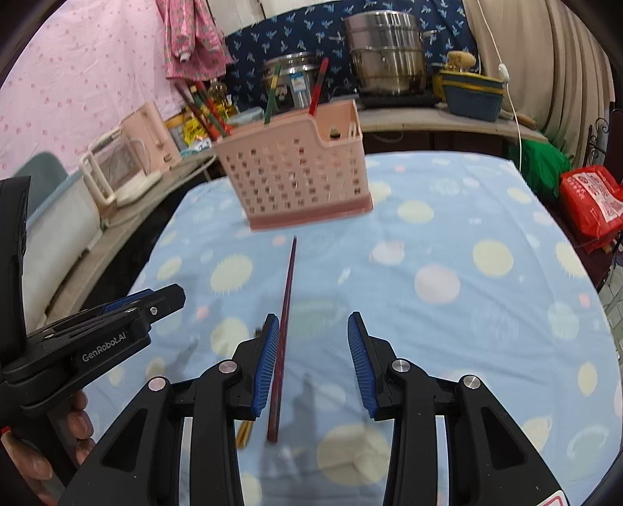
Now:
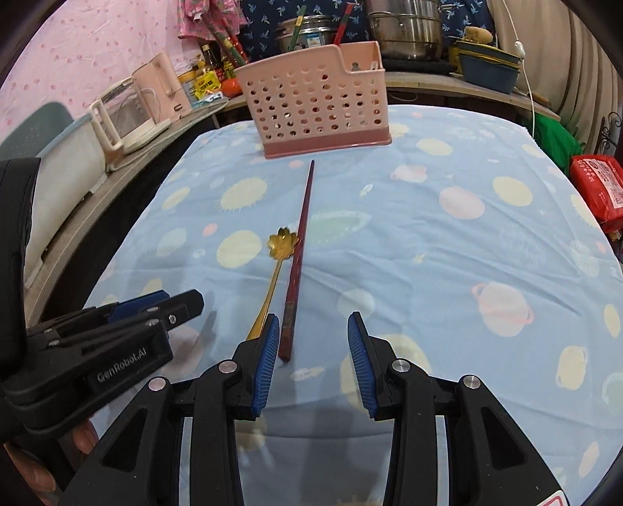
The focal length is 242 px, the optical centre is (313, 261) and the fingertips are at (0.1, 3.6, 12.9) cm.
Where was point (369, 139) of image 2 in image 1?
[350, 208]
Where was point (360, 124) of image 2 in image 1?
[339, 195]
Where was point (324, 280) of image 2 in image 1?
[303, 374]
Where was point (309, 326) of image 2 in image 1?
[292, 415]
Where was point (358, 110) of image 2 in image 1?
[337, 182]
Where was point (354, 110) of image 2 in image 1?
[332, 183]
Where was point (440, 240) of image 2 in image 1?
[412, 331]
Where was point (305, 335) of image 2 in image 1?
[289, 422]
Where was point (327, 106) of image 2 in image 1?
[306, 181]
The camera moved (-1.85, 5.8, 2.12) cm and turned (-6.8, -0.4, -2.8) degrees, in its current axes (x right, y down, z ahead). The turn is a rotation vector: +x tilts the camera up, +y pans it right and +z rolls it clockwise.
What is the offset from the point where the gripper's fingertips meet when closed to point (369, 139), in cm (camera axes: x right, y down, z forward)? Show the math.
Same point in image 1: (350, 208)
Lens distortion: too large to triangulate
Depth: about 28.8 cm
Right of the camera: about 7.6 cm
Down from the camera: about -16.3 cm
Offset = (right, down, depth) - fingertips = (7.6, -16.3, 28.8) - (0.1, 3.6, 12.9) = (7.5, -19.9, 15.9) cm
Would closing now pinch that exact spot? no
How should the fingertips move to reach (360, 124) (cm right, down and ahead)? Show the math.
Same point in image 1: (339, 195)
Lens distortion: too large to triangulate
Depth: about 27.3 cm
Right of the camera: about 6.1 cm
Down from the camera: about -17.8 cm
Offset = (right, down, depth) - fingertips = (6.1, -17.8, 27.3) - (0.1, 3.6, 12.9) = (6.0, -21.4, 14.4) cm
Would closing now pinch that exact spot? no
